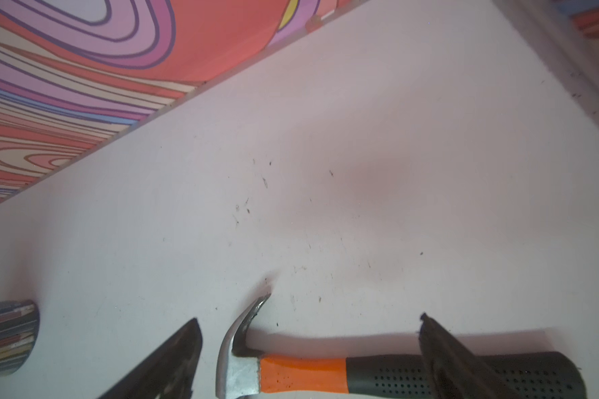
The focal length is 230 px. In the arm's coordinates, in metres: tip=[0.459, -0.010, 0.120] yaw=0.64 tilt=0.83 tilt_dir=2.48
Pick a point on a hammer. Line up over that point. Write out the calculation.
Hammer: pixel (543, 375)
Spot straight below the gripper: (349, 308)
Offset right in the picture: about 0.122 m
Offset up in the picture: about -0.029 m
Picture right, in the arm's axes = (cos(yaw), sin(yaw)) = (cos(0.64), sin(0.64)) = (0.802, 0.597)
Picture up, in the arm's axes = (-sin(yaw), cos(yaw)) = (-0.597, 0.802)
Move = offset right * picture right + offset up * picture up = 0.122 * (0.802, 0.597) + (-0.029) * (-0.597, 0.802) = (0.115, 0.050) m
New position = tip + move = (0.459, -0.010) + (0.115, 0.050) = (0.574, 0.040) m
Distance to move = sqrt(0.115^2 + 0.050^2) = 0.125 m
Lined up before the move (within 0.02 m)? 0.125 >= 0.02, so no
